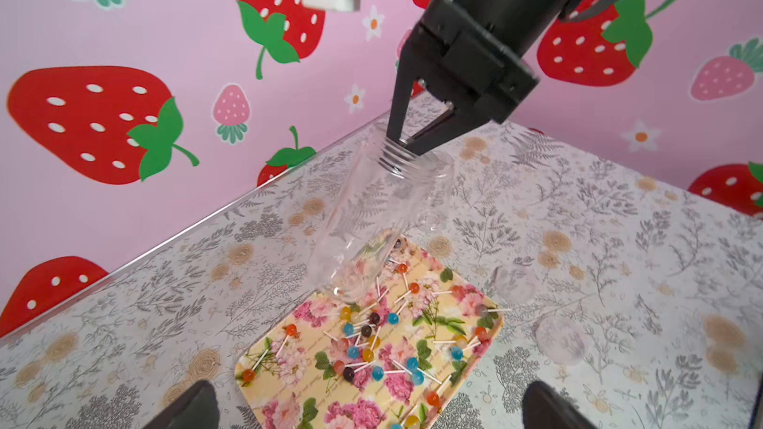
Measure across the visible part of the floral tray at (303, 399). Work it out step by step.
True span ~ 21.5 cm
Edges: (291, 312), (433, 422)
Apparent span = sqrt((433 - 291)**2 + (422 - 312)**2) = 180 px
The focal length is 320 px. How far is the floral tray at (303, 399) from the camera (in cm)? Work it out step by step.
Distance = focal length * true span / apparent span = 320 * 21.5 / 180 = 38.2 cm
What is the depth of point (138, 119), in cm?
45.1
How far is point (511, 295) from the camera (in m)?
0.43
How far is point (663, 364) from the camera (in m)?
0.36
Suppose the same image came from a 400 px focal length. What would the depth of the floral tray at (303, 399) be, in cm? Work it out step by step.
Distance = focal length * true span / apparent span = 400 * 21.5 / 180 = 47.8 cm
